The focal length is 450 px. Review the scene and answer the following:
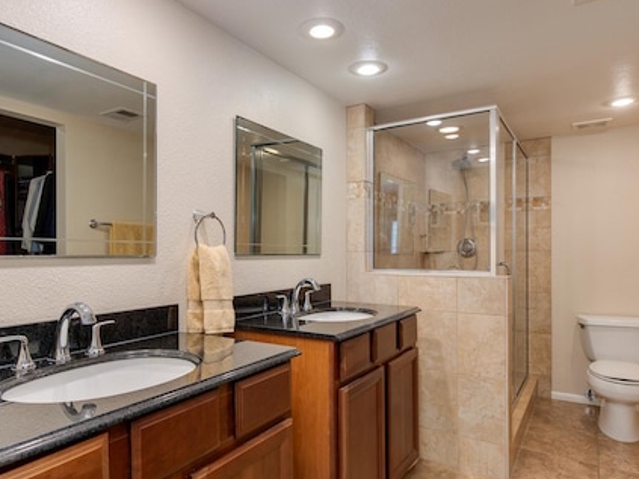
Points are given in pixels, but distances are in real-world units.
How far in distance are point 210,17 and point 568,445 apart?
3.21 metres

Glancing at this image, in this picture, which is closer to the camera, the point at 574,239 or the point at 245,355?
the point at 245,355

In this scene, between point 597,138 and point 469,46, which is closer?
point 469,46

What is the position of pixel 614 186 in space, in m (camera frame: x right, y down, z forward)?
(2.24, -0.40, 3.69)

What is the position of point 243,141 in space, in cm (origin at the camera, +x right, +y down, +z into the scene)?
(-35, -45, 210)

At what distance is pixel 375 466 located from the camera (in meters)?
2.00

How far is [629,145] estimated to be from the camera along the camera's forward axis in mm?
3660

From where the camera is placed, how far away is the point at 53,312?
1.29 metres

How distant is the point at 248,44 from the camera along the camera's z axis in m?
2.13

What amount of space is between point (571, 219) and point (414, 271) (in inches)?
68.6

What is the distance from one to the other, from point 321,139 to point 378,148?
48 cm

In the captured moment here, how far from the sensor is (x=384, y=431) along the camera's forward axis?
2074mm

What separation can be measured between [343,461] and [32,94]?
5.42 feet

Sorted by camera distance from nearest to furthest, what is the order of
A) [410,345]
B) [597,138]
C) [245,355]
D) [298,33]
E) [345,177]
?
1. [245,355]
2. [298,33]
3. [410,345]
4. [345,177]
5. [597,138]

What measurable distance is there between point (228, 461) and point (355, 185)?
6.80 ft

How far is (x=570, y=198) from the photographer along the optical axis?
3832mm

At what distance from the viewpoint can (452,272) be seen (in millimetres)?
2743

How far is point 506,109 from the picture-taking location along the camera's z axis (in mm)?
3187

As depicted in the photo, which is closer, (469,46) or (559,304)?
(469,46)

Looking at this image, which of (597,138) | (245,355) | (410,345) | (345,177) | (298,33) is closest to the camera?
(245,355)

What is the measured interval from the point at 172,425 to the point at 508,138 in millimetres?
2915

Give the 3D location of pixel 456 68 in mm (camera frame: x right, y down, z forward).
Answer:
(717, -899, 2509)

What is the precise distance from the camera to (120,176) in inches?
59.6
